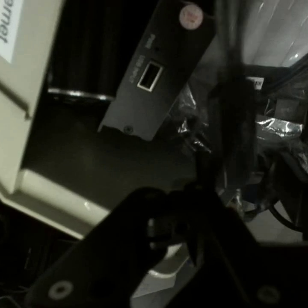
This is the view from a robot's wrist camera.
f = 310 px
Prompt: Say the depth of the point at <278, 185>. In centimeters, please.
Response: 16.1 centimeters

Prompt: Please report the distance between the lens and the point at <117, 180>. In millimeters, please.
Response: 179 millimeters

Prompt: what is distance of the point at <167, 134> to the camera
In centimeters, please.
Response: 21.4 centimeters

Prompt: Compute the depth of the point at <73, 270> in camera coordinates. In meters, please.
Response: 0.084 meters

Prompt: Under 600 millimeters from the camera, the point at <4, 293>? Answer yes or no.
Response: yes

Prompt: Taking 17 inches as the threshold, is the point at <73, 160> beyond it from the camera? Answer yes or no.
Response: no

